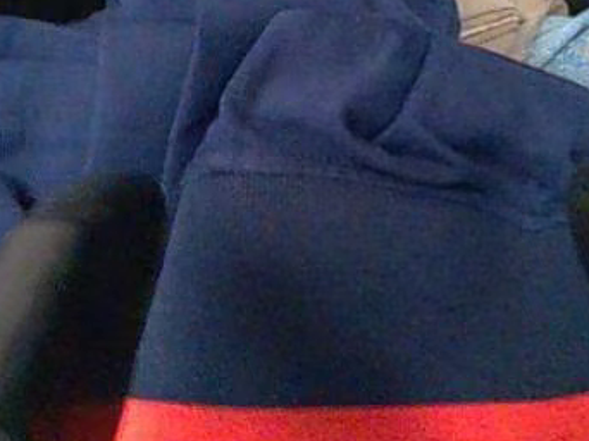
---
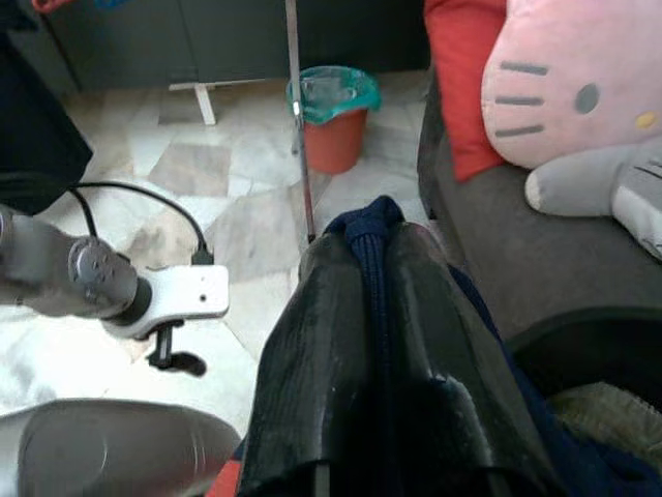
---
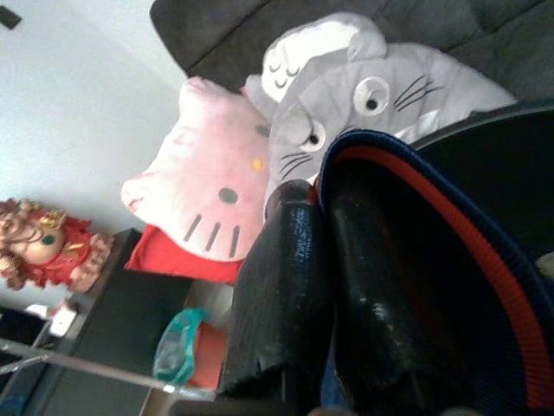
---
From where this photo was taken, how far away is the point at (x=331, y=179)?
The depth at the point at (x=331, y=179) is 8 centimeters.
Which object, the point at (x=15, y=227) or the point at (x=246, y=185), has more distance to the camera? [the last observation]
Ranking the point at (x=15, y=227) and the point at (x=246, y=185) by depth, the farther comes out as the point at (x=15, y=227).
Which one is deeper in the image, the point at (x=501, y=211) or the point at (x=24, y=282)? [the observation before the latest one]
Of the pair the point at (x=24, y=282) and the point at (x=501, y=211), the one farther out is the point at (x=501, y=211).
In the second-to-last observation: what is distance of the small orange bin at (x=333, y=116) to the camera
Along the camera's viewing axis, the small orange bin at (x=333, y=116) is 110 centimeters out.
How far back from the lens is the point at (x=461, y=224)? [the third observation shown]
The photo places the point at (x=461, y=224) at a depth of 8 centimeters.
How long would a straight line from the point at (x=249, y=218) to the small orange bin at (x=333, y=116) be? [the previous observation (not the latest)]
The actual distance between the point at (x=249, y=218) and the small orange bin at (x=333, y=116) is close to 40 centimeters.
